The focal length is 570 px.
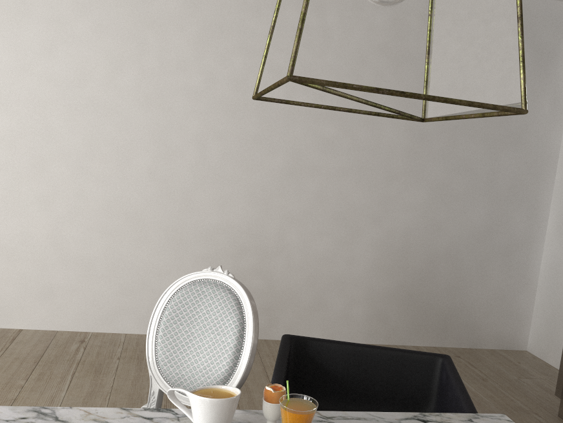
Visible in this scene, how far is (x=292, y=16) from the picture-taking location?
3446mm

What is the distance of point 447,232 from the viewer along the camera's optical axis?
3791 millimetres

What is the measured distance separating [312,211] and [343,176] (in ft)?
0.96

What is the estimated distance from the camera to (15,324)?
3.37 m

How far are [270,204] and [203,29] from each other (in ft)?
3.61

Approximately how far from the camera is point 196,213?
11.4 feet

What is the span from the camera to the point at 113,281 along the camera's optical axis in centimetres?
344

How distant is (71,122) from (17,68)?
0.39 m

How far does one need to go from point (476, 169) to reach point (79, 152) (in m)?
2.49

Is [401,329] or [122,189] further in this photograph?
[401,329]

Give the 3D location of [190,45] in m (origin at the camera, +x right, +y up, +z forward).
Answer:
(-0.53, 0.96, 3.36)

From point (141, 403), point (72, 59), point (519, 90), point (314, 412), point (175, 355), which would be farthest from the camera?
point (72, 59)

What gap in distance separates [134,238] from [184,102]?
2.83 ft

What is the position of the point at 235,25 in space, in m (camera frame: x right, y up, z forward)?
(-0.27, 1.09, 3.39)

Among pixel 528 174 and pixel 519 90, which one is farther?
pixel 528 174

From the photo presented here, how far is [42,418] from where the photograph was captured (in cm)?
120

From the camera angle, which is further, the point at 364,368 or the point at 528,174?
the point at 528,174

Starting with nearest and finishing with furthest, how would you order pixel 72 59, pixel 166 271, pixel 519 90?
pixel 519 90 → pixel 72 59 → pixel 166 271

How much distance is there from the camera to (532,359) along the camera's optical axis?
3.81m

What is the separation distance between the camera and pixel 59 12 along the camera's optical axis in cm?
322

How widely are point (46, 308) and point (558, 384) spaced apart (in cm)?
286

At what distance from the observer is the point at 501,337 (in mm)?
3961

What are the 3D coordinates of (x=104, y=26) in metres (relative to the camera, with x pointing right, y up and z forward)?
(-0.99, 1.04, 3.27)
